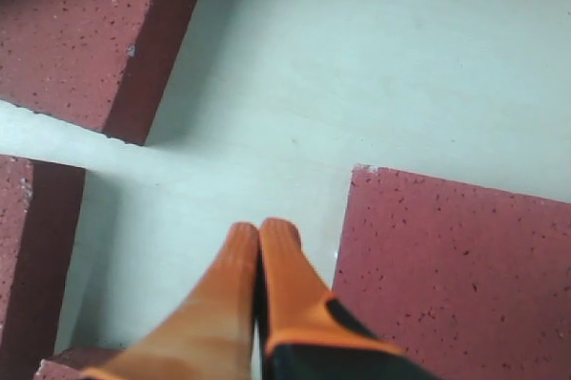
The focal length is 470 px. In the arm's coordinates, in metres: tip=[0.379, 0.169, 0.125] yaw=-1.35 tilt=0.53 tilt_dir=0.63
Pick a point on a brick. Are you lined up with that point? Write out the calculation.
Brick: pixel (454, 269)
Spot straight below the gripper: (317, 221)
Gap right in the picture ≈ 0.061 m
Gap up in the picture ≈ -0.015 m
Picture right, in the arm's axes = (cos(yaw), sin(yaw)) = (cos(-1.35), sin(-1.35)) = (0.219, -0.976)
Picture up, in the arm's axes = (-sin(yaw), cos(yaw)) = (0.976, 0.219)
Move = gap right × picture right + gap up × picture up = 0.061 × (0.219, -0.976) + (-0.015) × (0.976, 0.219) = (-0.001, -0.063) m
Goal = tip + move = (0.379, 0.169) + (-0.001, -0.063) = (0.378, 0.106) m
Distance to move = √((-0.001)² + (-0.063)²) = 0.063 m
Lined up (within 0.02 m)? 0.063 ≥ 0.02, so no
